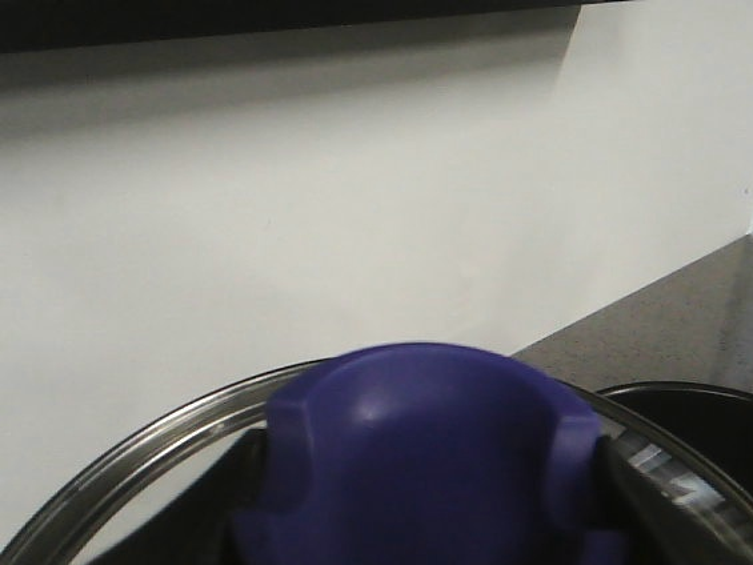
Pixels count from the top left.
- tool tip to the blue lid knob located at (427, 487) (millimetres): 8
